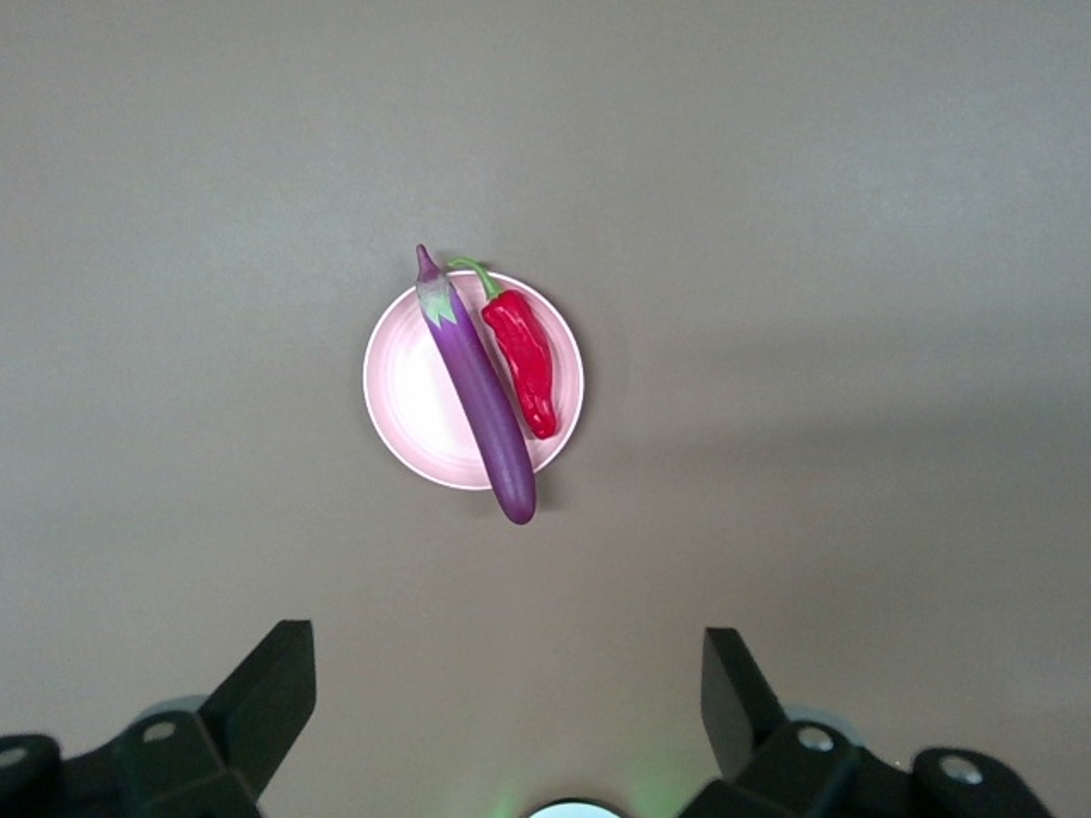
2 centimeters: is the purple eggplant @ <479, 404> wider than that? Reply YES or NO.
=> YES
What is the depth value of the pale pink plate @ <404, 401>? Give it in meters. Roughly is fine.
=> 0.61 meters
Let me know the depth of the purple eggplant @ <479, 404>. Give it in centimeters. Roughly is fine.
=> 56 centimeters
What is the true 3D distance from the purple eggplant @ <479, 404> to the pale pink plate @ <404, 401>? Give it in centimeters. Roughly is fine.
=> 9 centimeters
